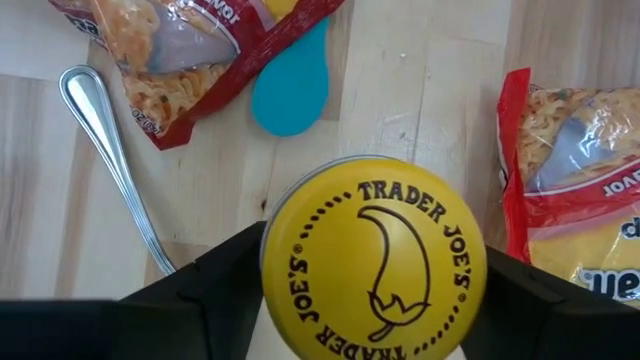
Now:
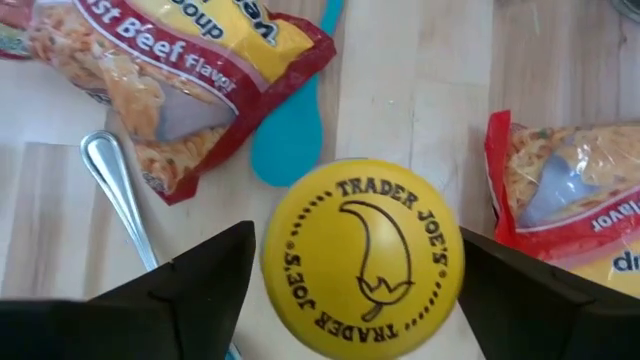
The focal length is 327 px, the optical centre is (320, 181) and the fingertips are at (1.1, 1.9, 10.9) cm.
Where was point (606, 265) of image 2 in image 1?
[614, 230]
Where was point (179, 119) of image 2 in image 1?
[175, 50]
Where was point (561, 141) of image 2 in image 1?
[580, 103]
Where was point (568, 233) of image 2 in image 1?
[578, 198]
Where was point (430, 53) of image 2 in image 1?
[447, 5]
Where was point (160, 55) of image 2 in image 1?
out of view
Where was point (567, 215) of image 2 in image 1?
[579, 180]
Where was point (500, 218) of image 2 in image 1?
[509, 182]
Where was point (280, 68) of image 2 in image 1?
[288, 5]
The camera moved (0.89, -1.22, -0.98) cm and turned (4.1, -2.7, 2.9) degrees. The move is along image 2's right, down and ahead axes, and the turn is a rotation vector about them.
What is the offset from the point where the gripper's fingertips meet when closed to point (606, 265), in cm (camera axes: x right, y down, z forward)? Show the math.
In image 1: (614, 230)
Lens distortion: small
With the camera's turn undone = (614, 230) rotated by (-4.1, 2.7, -2.9) degrees = (650, 241)
Parallax in x = 650 - 606 = 44 px
Pixels from centre = 650 - 320 = 330 px
Depth = (focal length * move right - pixels from centre * move ahead) / parallax = (327 * 0.89 - 330 * (-0.98)) / 44 = (291.03 - (-323.4)) / 44 = 614.43 / 44 = 14.0 cm
Right of the camera ~ 12.4 cm
Down from the camera ~ 3.7 cm
Offset = (right, down, depth) - fingertips = (12.4, 3.7, 14.0) - (1.1, 1.9, 10.9) = (11.3, 1.8, 3.1) cm
Between the fingers? no
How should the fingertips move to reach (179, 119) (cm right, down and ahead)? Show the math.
In image 1: (175, 50)
Lens distortion: small
With the camera's turn undone = (175, 50) rotated by (-4.1, 2.7, -2.9) degrees = (191, 85)
Parallax in y = 85 - 119 = -34 px
Pixels from centre = 85 - 181 = -96 px
Depth = (focal length * move down - pixels from centre * move ahead) / parallax = (327 * (-1.22) - (-96) * (-0.98)) / (-34) = (-398.94 - 94.08) / (-34) = -493.02 / (-34) = 14.5 cm
Right of the camera = (x - centre x) * depth / focal length = (179 - 320) * 14.5 / 327 = -6.3 cm
Down from the camera = (y - centre y) * depth / focal length = (119 - 181) * 14.5 / 327 = -2.7 cm
Offset = (right, down, depth) - fingertips = (-6.3, -2.7, 14.5) - (1.1, 1.9, 10.9) = (-7.4, -4.6, 3.6) cm
Between the fingers? no
